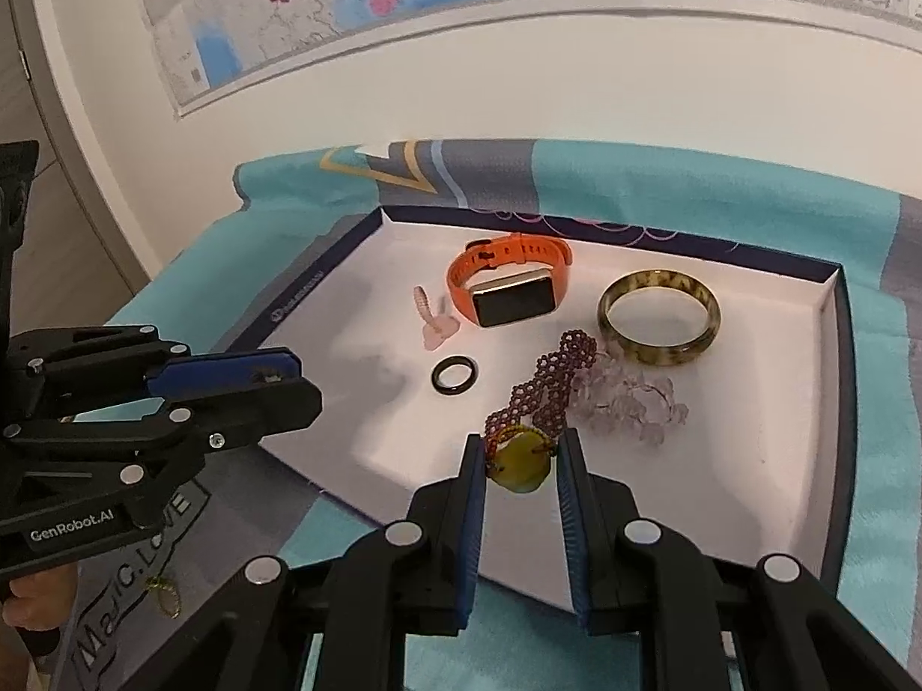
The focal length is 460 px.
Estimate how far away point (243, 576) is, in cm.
6.1
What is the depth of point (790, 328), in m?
0.202
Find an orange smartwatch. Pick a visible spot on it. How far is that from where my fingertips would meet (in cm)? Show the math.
Where the fingertips would meet: pixel (522, 461), depth ≈ 12.9 cm
Orange smartwatch: pixel (500, 301), depth ≈ 22.9 cm
Forward = object depth - fingertip depth = 22.9 - 12.9 = 10.0 cm
Right of the fingertips ≈ -1.0 cm
Down from the fingertips ≈ -5.3 cm
Straight-line distance = √(forward² + right² + down²) = √(10.0² + (-1.0)² + (-5.3)²) = 11.4 cm
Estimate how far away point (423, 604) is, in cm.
6.5
